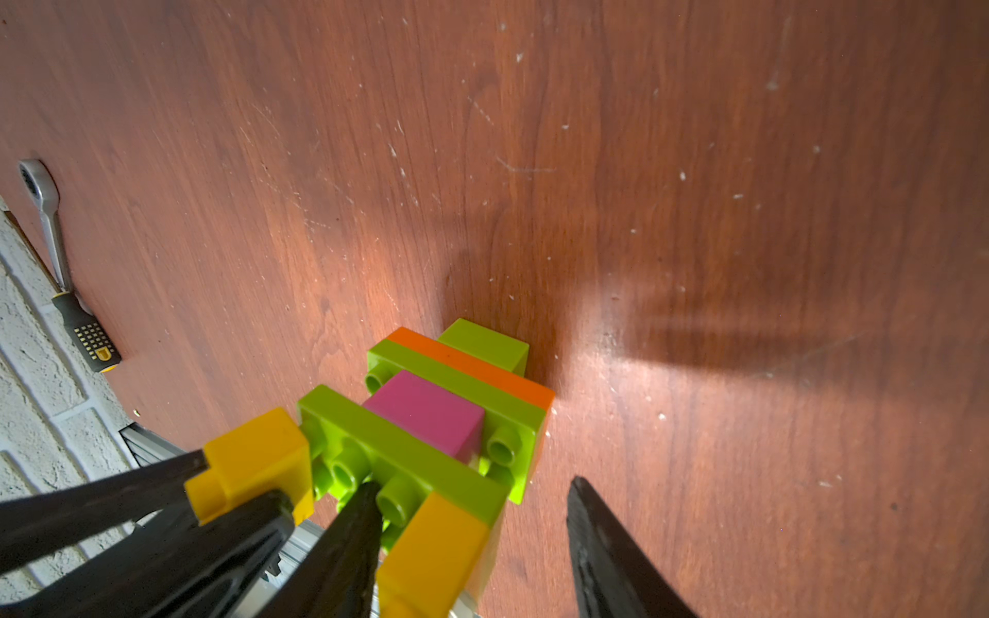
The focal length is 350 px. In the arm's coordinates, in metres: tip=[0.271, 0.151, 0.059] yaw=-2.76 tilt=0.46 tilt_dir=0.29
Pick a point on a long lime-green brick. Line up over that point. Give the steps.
Long lime-green brick: at (335, 417)
Going straight down, the gripper lands at: (498, 465)
Gap right in the image ≈ -0.038 m
Gap up in the image ≈ 0.022 m
Image right, in the arm's axes = (cos(yaw), sin(yaw)) = (cos(-2.76), sin(-2.76)) = (-0.928, -0.372)
Image up, in the arm's axes = (-sin(yaw), cos(yaw)) = (0.372, -0.928)
Move = gap right × image right + gap up × image up = -0.038 × (-0.928, -0.372) + 0.022 × (0.372, -0.928) = (0.043, -0.006) m
Goal = tip + move = (0.271, 0.151) + (0.043, -0.006) = (0.314, 0.145) m
Length of the move = √(0.043² + (-0.006)²) = 0.043 m
Lined up before moving (within 0.02 m)? 0.043 ≥ 0.02, so no
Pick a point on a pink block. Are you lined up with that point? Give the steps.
Pink block: at (420, 406)
Going straight down, the gripper lands at: (498, 465)
Gap right in the image ≈ -0.021 m
Gap up in the image ≈ 0.019 m
Image right, in the arm's axes = (cos(yaw), sin(yaw)) = (cos(-2.76), sin(-2.76)) = (-0.928, -0.372)
Image up, in the arm's axes = (-sin(yaw), cos(yaw)) = (0.372, -0.928)
Move = gap right × image right + gap up × image up = -0.021 × (-0.928, -0.372) + 0.019 × (0.372, -0.928) = (0.027, -0.010) m
Goal = tip + move = (0.271, 0.151) + (0.027, -0.010) = (0.298, 0.141) m
Length of the move = √(0.027² + (-0.010)²) = 0.029 m
Lined up (within 0.02 m)? 0.029 ≥ 0.02, so no
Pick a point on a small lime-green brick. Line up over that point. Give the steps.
Small lime-green brick: at (469, 338)
Going straight down, the gripper lands at: (498, 465)
Gap right in the image ≈ -0.027 m
Gap up in the image ≈ 0.019 m
Image right, in the arm's axes = (cos(yaw), sin(yaw)) = (cos(-2.76), sin(-2.76)) = (-0.928, -0.372)
Image up, in the arm's axes = (-sin(yaw), cos(yaw)) = (0.372, -0.928)
Move = gap right × image right + gap up × image up = -0.027 × (-0.928, -0.372) + 0.019 × (0.372, -0.928) = (0.032, -0.008) m
Goal = tip + move = (0.271, 0.151) + (0.032, -0.008) = (0.303, 0.143) m
Length of the move = √(0.032² + (-0.008)²) = 0.033 m
Lined up before moving (within 0.02 m)? 0.033 ≥ 0.02, so no
